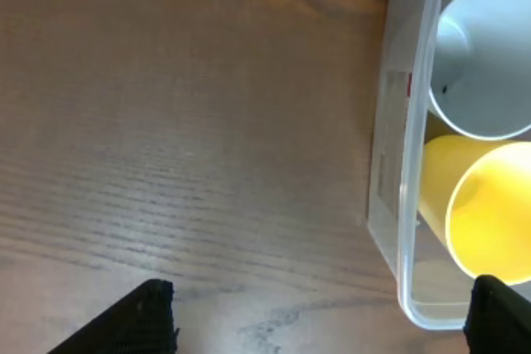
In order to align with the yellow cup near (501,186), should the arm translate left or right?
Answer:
Right.
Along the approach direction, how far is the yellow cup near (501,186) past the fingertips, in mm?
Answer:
Roughly 183 millimeters.
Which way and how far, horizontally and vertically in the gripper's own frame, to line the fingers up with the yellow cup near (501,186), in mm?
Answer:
115 millimeters to the right, 93 millimeters down.
